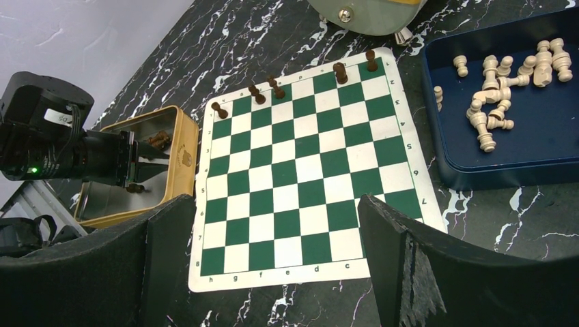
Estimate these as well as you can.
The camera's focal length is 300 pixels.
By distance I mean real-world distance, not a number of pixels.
(1) need distance the spot at (399, 16) to the spot at (134, 148)
Solution: 40.3 cm
(2) Between the spot at (461, 97) and the spot at (158, 139), what's closest to the camera?
Solution: The spot at (461, 97)
(3) How far into the scene is the spot at (351, 277), counting from the camera?
Solution: 33.9 cm
